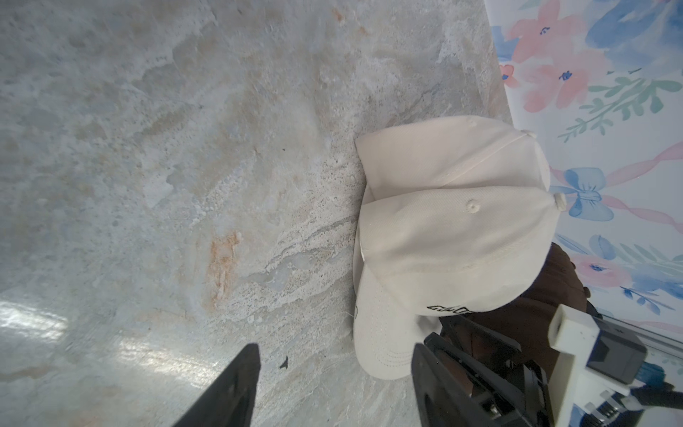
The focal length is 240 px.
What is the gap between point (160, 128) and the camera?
0.463 ft

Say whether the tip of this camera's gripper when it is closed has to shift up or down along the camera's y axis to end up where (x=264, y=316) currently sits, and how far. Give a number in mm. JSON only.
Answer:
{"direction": "down", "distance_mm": 27}

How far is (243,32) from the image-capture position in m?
0.15

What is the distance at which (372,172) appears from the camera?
0.702 ft

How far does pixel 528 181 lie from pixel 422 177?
2.90 inches

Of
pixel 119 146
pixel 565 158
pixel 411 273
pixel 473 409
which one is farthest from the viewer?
pixel 565 158

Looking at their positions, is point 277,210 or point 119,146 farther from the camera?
point 277,210

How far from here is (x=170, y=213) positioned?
0.496 ft

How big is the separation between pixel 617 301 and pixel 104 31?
1.02 metres

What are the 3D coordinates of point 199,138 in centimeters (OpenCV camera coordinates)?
(-8.8, -4.7, 15.2)

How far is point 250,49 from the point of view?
0.522 ft

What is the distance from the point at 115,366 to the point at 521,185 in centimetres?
29.6

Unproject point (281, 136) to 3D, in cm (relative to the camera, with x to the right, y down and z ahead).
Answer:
(-4.2, -5.7, 18.0)

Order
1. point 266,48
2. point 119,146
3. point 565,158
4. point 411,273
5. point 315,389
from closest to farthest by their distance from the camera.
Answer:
point 119,146 → point 266,48 → point 411,273 → point 315,389 → point 565,158

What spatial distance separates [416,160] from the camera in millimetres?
196

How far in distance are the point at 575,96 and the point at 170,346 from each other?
539 millimetres

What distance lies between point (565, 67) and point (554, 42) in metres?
0.04

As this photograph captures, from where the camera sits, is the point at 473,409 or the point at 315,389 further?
the point at 315,389

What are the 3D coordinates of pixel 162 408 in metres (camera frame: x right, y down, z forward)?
(-0.123, 0.127, 0.169)

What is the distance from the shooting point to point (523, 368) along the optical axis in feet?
0.73

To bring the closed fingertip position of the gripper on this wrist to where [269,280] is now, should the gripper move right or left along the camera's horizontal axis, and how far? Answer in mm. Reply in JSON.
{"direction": "left", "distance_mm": 55}

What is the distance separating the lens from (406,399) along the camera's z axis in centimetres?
34.5

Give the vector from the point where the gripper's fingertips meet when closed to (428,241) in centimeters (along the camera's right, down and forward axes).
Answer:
(7.1, -3.2, 9.0)

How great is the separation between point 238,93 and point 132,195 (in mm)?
87

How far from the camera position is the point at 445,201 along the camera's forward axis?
0.18 meters

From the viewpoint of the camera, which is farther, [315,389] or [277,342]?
[315,389]

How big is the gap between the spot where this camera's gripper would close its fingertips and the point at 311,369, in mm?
170
